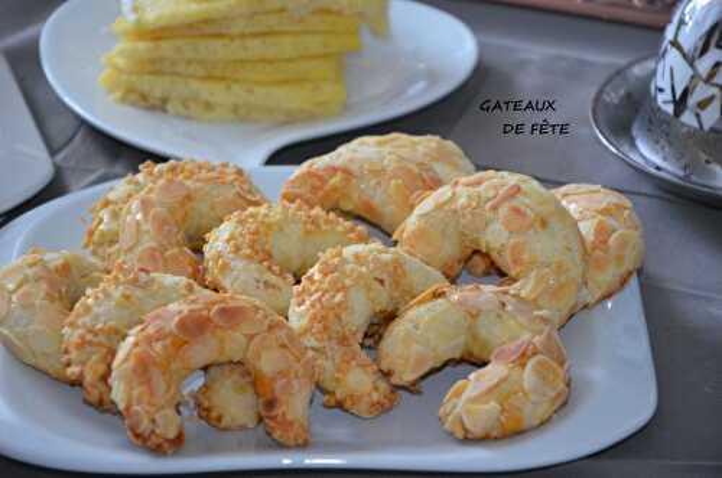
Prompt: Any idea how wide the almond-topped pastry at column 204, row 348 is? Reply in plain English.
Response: A gripper closing on the almond-topped pastry at column 204, row 348 needs an opening of about 7.0 centimetres.

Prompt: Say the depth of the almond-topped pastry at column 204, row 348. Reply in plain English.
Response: The almond-topped pastry at column 204, row 348 is at a depth of 58.7 centimetres.

